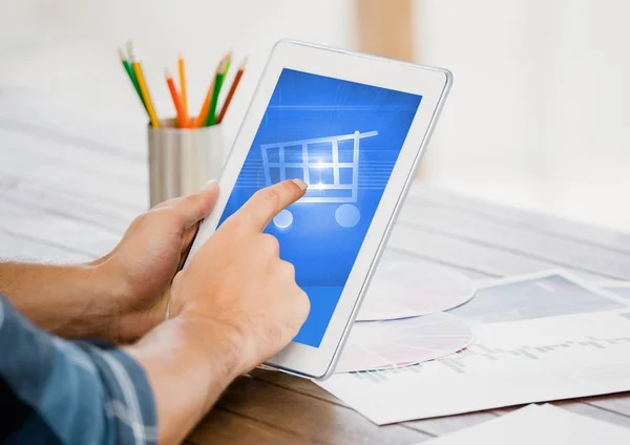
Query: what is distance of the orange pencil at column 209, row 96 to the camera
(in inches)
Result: 63.6 inches.
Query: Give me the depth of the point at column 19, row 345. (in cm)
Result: Depth: 106.7 centimetres.
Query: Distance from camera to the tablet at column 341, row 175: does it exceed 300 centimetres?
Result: no
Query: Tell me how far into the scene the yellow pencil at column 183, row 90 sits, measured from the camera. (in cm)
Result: I'd say 162.4 centimetres.
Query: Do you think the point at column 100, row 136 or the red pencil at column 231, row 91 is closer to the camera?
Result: The red pencil at column 231, row 91, by the look of it.
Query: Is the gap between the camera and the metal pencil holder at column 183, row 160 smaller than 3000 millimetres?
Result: yes
